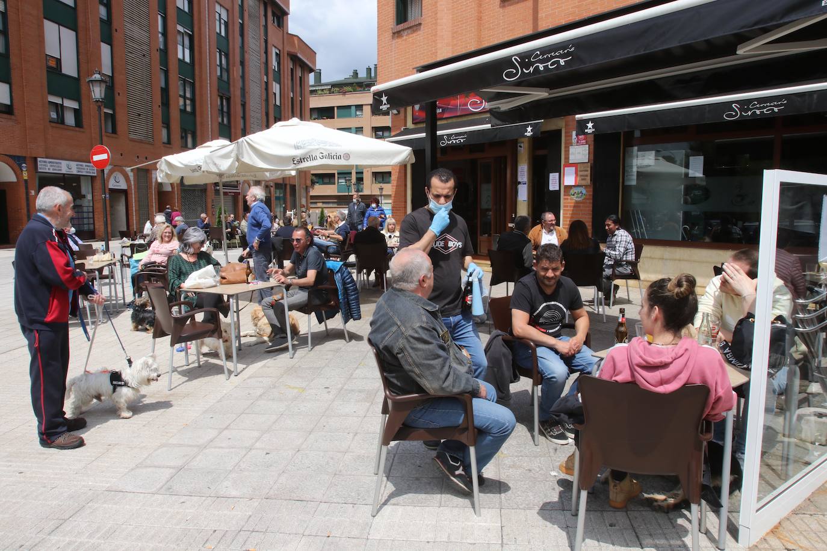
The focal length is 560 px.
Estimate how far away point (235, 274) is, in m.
6.17
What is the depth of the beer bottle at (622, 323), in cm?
408.2
